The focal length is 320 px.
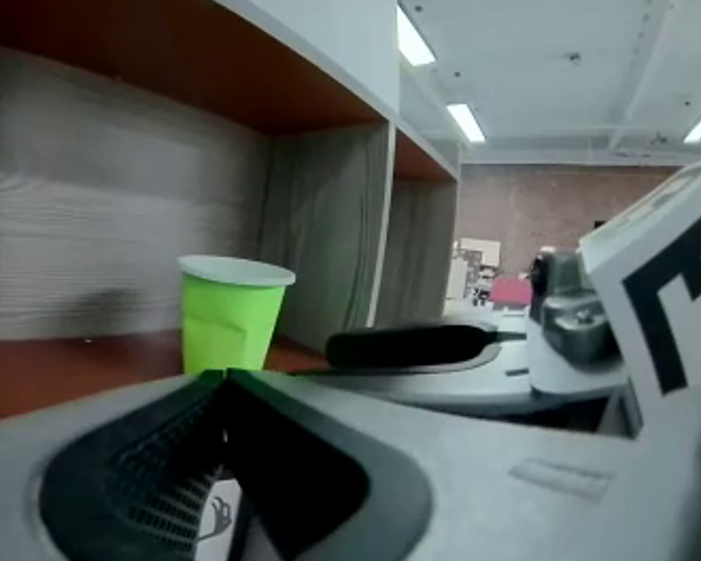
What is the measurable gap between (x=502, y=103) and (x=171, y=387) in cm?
439.3

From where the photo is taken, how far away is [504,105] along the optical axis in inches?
139.74

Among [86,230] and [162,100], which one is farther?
[162,100]

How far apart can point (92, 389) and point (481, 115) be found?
15.406 ft

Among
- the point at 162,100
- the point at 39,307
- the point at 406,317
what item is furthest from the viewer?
the point at 406,317

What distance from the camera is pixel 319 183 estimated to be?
0.943 ft

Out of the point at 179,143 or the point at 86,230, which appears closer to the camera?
the point at 86,230

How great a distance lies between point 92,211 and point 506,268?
16.034 ft

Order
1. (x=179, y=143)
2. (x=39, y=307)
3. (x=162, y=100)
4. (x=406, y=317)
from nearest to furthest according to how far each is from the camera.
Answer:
(x=39, y=307) → (x=162, y=100) → (x=179, y=143) → (x=406, y=317)

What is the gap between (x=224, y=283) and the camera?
157 mm

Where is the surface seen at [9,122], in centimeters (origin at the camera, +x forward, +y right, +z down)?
(10.5, -20.3, -9.2)

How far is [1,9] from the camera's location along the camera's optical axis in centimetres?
5.6

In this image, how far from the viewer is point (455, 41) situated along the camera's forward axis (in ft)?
7.916

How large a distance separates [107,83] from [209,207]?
138 millimetres

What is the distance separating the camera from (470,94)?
11.090ft

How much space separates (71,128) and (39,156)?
0.030 meters

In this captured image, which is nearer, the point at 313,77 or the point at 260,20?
the point at 260,20

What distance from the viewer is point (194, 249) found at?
0.258m

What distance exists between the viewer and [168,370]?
0.186m

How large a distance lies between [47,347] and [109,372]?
5.3cm

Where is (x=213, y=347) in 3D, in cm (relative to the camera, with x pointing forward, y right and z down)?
(17.0, -7.4, 4.0)

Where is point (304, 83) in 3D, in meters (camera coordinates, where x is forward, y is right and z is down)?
(0.185, -0.023, -0.127)

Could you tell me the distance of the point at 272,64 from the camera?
0.520 feet
